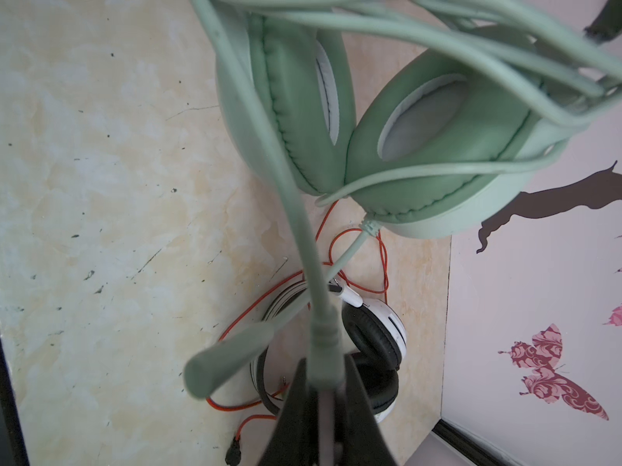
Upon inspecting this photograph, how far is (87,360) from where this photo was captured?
232 millimetres

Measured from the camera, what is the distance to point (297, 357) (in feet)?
1.217

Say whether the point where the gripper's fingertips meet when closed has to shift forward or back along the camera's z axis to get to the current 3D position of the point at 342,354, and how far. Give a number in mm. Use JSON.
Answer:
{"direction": "back", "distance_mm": 17}

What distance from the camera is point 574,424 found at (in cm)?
53.7

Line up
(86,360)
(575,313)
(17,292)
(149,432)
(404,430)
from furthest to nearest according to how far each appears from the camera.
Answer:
(404,430) → (575,313) → (149,432) → (86,360) → (17,292)

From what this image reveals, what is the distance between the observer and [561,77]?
8.4 centimetres

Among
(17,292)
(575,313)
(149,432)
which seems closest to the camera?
(17,292)

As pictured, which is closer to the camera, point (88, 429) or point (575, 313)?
point (88, 429)

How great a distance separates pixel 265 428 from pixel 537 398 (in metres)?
0.625

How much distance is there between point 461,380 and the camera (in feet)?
2.327

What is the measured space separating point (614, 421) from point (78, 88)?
3.017ft

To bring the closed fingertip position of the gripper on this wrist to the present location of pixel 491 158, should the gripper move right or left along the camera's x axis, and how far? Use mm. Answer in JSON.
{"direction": "right", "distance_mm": 72}

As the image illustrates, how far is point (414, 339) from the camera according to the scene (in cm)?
57.0

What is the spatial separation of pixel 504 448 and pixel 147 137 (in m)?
0.955

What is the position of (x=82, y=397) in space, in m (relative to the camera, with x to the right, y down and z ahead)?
(-0.188, 0.127, 0.234)

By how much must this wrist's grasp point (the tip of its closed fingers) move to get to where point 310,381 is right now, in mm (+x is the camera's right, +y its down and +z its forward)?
(-4, -7, -20)

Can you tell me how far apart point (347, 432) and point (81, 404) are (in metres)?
0.276

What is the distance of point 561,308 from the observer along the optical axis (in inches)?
20.49

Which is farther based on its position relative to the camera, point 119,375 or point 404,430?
point 404,430

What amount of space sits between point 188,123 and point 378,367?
36.8 cm

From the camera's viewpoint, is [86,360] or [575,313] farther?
[575,313]

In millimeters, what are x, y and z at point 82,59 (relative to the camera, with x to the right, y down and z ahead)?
(-171, -123, 201)

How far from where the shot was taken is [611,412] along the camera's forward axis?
0.489 m

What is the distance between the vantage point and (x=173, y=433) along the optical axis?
11.18 inches

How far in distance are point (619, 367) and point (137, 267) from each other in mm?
789

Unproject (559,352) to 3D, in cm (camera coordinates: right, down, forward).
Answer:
(52.6, 23.5, 53.6)

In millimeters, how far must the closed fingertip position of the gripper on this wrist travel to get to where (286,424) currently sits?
32
